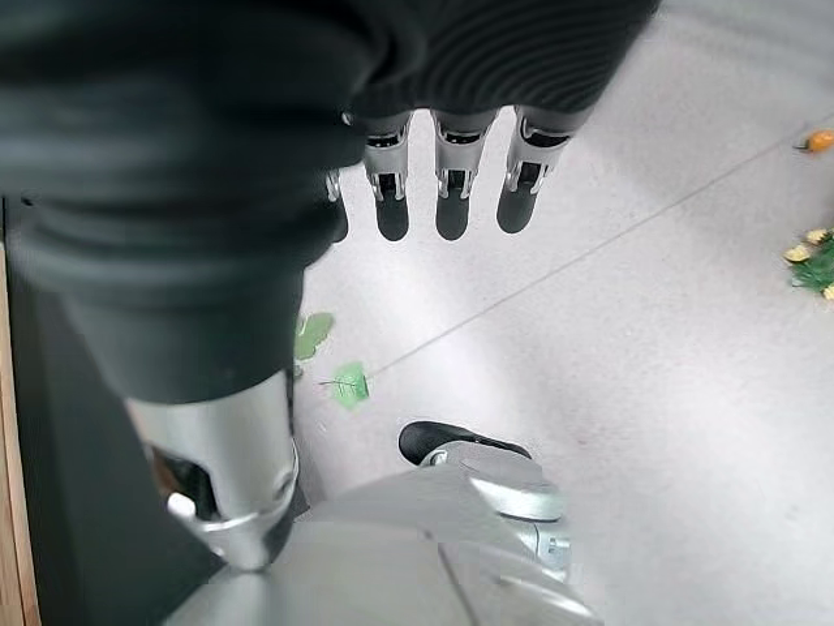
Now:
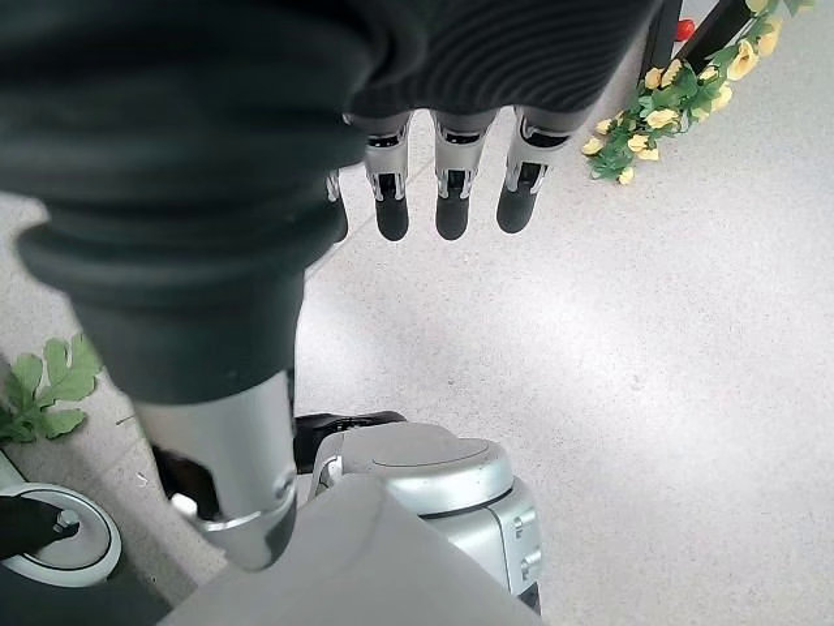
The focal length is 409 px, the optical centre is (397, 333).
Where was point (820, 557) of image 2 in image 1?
out of view
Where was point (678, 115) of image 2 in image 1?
out of view
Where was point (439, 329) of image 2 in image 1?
[583, 390]
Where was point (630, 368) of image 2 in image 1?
[788, 492]
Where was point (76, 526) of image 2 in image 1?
hidden
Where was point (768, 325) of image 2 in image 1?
out of view
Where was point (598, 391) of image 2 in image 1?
[744, 504]
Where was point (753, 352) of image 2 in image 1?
out of view
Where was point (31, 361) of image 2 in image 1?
hidden
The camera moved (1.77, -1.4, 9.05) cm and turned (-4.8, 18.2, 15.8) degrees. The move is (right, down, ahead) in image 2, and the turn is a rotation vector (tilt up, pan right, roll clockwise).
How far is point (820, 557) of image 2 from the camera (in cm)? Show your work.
In image 1: out of view, so can't triangulate
Depth by eye ≈ 50.1 cm
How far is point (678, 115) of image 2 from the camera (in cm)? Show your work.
In image 1: out of view, so can't triangulate
Depth by eye ≈ 50.2 cm
